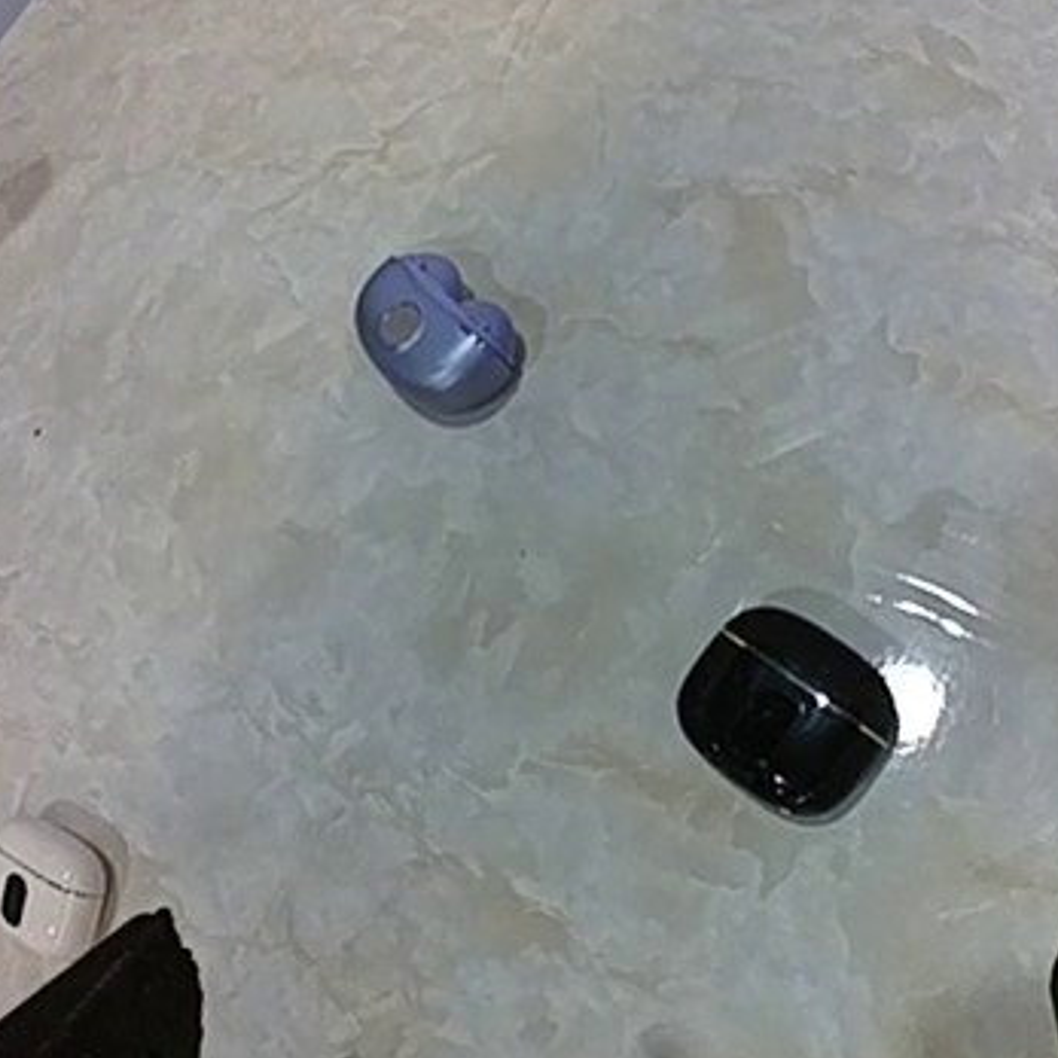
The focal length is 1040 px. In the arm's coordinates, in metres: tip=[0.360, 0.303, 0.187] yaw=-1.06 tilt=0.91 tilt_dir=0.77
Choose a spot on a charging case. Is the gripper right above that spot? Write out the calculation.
Charging case: pixel (47, 876)
Where the gripper would land: (837, 922)
Gap right in the picture ≈ -0.253 m
Gap up in the picture ≈ 0.004 m
Picture right, in the arm's axes = (cos(yaw), sin(yaw)) = (cos(-1.06), sin(-1.06)) = (0.489, -0.872)
Picture up, in the arm's axes = (-sin(yaw), cos(yaw)) = (0.872, 0.489)
Move = gap right × picture right + gap up × picture up = -0.253 × (0.489, -0.872) + 0.004 × (0.872, 0.489) = (-0.120, 0.223) m
Target = tip + move = (0.360, 0.303) + (-0.120, 0.223) = (0.240, 0.526) m
Length of the move = √((-0.120)² + 0.223²) = 0.253 m
Lined up (within 0.02 m)? 0.253 ≥ 0.02, so no
